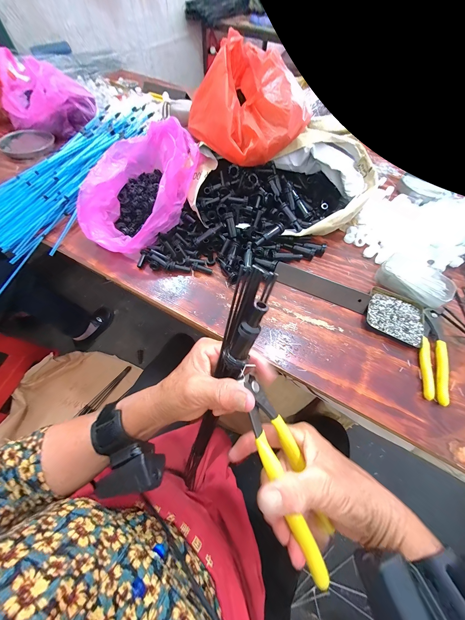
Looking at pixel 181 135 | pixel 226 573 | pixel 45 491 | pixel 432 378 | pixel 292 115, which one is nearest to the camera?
pixel 45 491

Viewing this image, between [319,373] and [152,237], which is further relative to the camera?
[152,237]

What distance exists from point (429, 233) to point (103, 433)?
0.69 meters

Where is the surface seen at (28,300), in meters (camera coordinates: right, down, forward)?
(-0.720, -0.034, 0.750)

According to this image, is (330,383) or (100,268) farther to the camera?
(100,268)

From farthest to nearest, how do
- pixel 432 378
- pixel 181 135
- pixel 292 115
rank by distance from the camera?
pixel 181 135 → pixel 292 115 → pixel 432 378

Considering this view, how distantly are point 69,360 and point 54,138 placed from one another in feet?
2.70

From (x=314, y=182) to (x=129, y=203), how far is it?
0.41m

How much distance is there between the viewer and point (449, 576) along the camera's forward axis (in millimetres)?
148

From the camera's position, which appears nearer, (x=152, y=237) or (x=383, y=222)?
(x=152, y=237)

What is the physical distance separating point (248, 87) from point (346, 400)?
1.767 feet

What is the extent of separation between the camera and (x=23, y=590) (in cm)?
14.0

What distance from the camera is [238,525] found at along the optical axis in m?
0.34

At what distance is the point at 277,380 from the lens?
0.44 metres

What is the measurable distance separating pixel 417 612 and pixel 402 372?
27.5 cm

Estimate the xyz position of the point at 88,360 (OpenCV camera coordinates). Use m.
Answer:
(-0.686, 0.241, 1.012)

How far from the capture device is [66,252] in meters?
0.43

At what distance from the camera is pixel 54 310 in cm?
87.1

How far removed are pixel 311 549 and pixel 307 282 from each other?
0.35 meters

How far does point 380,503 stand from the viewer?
176 millimetres

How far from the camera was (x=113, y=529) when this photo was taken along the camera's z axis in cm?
20.7

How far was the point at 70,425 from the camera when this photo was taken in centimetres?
23.9

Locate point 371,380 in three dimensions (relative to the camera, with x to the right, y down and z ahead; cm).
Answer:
(21.6, 10.9, 33.2)
